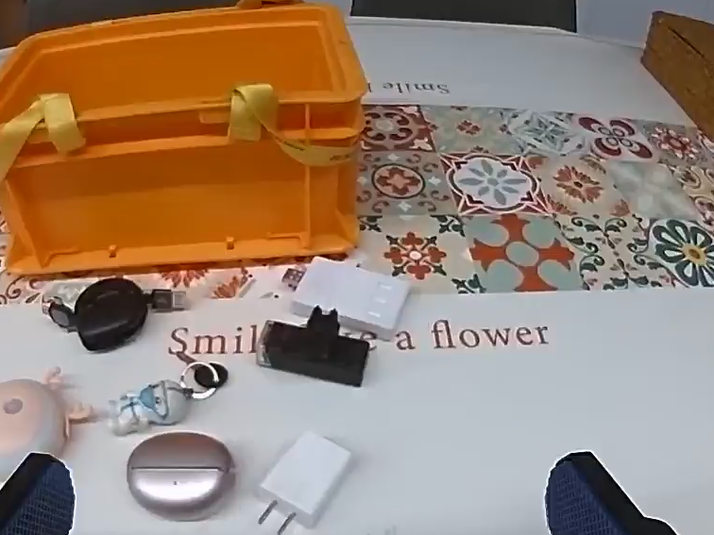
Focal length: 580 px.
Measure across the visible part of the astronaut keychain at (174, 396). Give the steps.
Real size: about 8.6 cm
Edges: (110, 429), (227, 370)
Size in pixels = sqrt((227 - 110)^2 + (429 - 370)^2) = 131 px
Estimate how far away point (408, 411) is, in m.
0.36
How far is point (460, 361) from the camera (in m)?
0.39
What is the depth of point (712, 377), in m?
0.37
